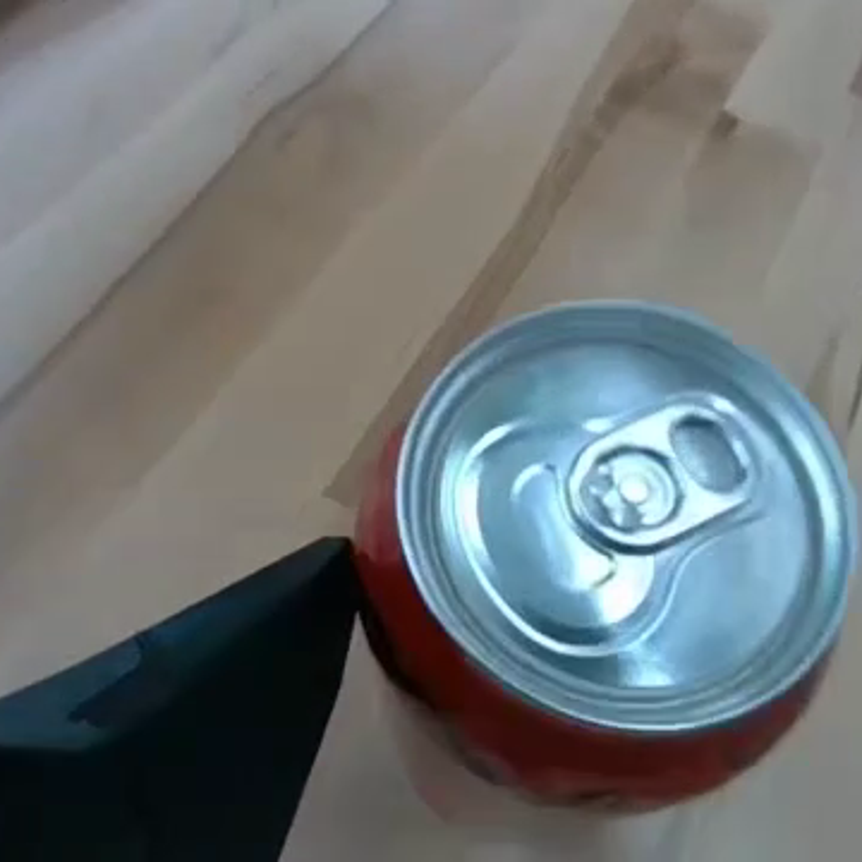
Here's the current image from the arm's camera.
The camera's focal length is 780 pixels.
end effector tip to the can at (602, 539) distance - 0.6in
